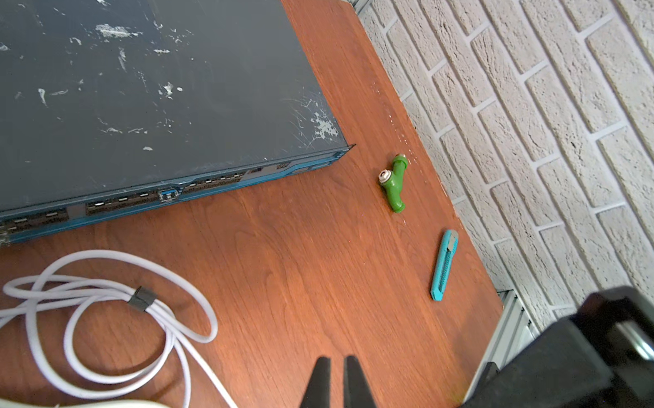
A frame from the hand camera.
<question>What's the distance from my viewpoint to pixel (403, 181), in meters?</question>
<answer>0.495 meters</answer>
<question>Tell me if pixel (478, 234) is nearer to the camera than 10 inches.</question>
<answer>no</answer>
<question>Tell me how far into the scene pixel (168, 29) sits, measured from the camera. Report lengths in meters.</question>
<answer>0.273 meters</answer>
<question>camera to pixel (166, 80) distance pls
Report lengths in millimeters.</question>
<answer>255 millimeters</answer>
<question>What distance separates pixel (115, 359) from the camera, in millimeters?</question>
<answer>205 millimeters</answer>
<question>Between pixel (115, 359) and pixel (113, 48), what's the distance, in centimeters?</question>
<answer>22.6 centimeters</answer>
